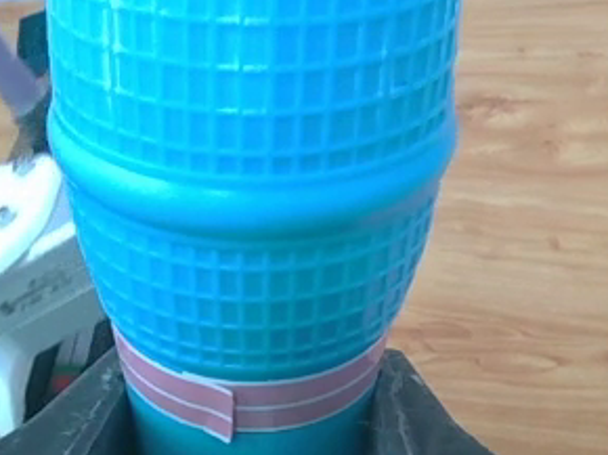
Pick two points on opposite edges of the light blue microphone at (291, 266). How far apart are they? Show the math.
Physical span ≈ 3.5 cm
Edges: (89, 266), (416, 266)
Span in pixels = 416 - 89 = 327 px
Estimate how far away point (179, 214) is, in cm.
8.3
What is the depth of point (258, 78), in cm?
7.7
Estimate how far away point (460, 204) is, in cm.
57.9
